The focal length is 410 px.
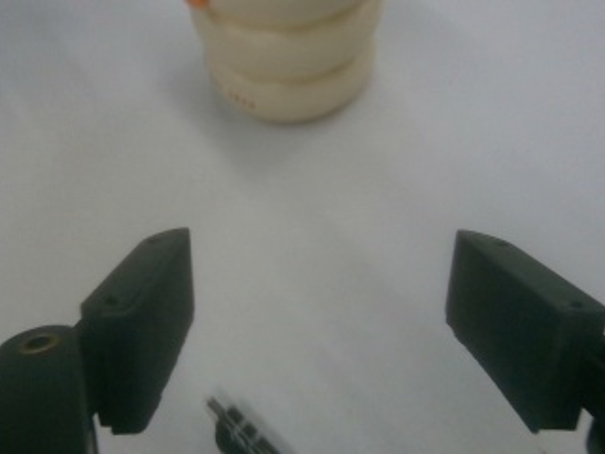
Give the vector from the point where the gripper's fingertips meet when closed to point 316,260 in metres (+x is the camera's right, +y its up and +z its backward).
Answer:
(0.004, -0.008, -0.096)

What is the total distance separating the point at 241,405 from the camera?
0.179 m

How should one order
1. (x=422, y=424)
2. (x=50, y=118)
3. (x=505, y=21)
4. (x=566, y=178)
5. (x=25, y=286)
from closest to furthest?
(x=422, y=424) → (x=25, y=286) → (x=566, y=178) → (x=50, y=118) → (x=505, y=21)

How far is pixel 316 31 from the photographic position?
0.188m

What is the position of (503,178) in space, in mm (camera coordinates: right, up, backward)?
(109, 26, -227)

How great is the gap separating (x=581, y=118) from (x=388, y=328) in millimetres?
172

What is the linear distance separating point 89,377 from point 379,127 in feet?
0.693

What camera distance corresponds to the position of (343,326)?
0.636ft

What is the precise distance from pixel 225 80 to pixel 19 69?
0.520 ft

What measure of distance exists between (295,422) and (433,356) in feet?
0.224

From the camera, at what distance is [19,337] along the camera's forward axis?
2.53 inches

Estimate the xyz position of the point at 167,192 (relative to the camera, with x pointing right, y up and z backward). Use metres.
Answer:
(-0.076, 0.020, -0.226)

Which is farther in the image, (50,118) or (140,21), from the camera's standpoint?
(140,21)

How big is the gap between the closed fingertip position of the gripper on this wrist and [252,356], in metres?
0.095

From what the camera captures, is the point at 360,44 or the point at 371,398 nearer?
the point at 371,398

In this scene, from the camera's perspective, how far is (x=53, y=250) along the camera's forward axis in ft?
0.695

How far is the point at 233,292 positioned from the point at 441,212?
0.378 feet

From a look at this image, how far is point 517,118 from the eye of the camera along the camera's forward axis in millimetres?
245

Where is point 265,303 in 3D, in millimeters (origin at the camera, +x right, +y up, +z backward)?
(-18, -37, -199)

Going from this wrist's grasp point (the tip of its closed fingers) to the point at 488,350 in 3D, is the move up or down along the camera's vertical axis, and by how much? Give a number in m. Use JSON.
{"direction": "down", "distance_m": 0.017}

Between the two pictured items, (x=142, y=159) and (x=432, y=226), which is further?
(x=142, y=159)

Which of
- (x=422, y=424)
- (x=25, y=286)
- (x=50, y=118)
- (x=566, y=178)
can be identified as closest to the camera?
(x=422, y=424)

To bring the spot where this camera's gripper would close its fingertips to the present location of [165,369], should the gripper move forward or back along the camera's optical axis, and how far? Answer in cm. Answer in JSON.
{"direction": "back", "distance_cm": 3.2}

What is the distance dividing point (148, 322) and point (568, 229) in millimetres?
216

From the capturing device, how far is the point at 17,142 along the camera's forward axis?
0.795ft

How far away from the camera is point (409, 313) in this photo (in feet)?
0.643

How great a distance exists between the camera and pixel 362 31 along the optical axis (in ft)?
0.657
